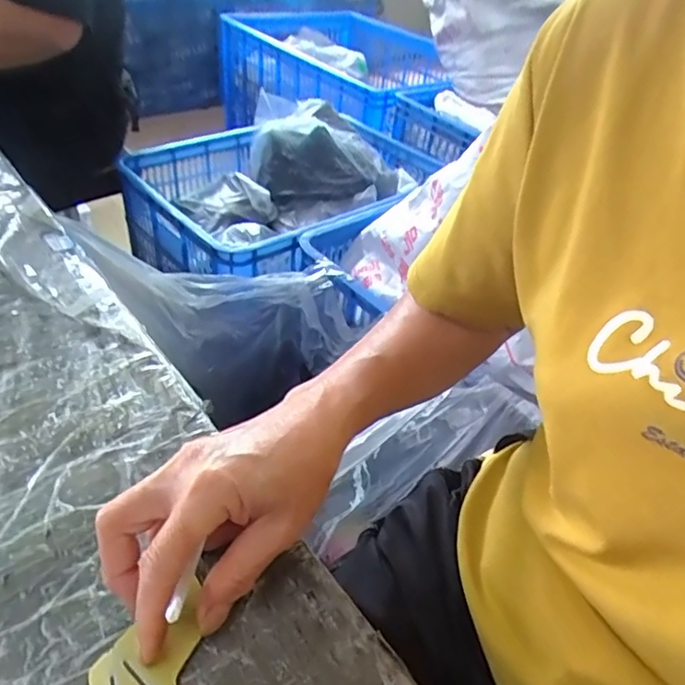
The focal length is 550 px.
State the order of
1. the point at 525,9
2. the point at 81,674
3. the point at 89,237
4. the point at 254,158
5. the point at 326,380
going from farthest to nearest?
the point at 525,9 > the point at 254,158 > the point at 89,237 > the point at 326,380 > the point at 81,674

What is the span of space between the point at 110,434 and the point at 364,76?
96.09 inches

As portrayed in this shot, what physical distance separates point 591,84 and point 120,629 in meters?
0.32

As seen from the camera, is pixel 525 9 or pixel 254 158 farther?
pixel 525 9

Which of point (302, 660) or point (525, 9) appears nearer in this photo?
point (302, 660)

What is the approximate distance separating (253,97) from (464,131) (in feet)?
3.07

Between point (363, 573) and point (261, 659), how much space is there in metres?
0.15

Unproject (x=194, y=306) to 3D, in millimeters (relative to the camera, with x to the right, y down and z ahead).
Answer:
(-206, -51, 771)

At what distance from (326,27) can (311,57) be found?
1.066ft

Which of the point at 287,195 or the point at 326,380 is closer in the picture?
the point at 326,380

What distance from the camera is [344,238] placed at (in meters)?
0.95

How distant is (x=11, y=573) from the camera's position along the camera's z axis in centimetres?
27.8

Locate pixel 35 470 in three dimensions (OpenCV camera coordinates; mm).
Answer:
(-179, 74, 323)

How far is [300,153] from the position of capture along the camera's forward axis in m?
1.13

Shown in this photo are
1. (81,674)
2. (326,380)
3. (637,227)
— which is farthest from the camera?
(326,380)

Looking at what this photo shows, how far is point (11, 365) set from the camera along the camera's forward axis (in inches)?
15.03

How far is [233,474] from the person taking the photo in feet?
0.84

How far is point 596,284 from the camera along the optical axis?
9.08 inches

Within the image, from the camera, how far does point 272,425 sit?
0.950 ft

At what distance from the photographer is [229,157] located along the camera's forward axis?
1.16 meters

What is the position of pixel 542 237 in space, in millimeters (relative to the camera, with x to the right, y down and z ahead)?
(96, -51, 266)

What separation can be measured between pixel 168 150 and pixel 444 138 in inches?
33.49

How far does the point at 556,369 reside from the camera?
0.817ft
